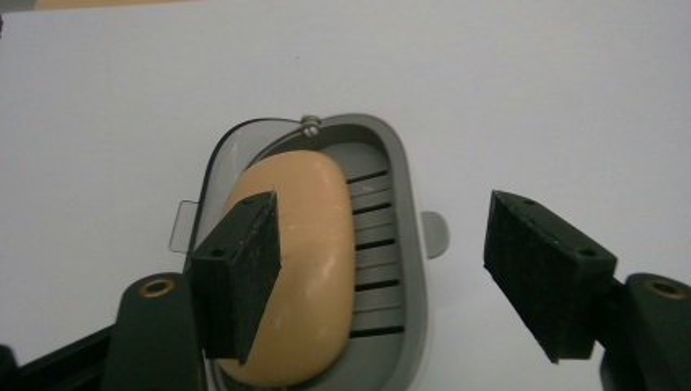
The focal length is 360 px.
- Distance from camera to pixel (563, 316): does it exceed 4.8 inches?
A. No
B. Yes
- A.
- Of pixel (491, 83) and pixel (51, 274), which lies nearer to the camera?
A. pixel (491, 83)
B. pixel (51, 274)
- B.
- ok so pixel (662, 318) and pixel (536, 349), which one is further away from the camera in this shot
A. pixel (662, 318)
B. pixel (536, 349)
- B.
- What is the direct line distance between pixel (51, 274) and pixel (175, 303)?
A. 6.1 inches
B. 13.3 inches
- A.
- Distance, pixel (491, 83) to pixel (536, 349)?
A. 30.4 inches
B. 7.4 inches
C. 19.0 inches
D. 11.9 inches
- B.
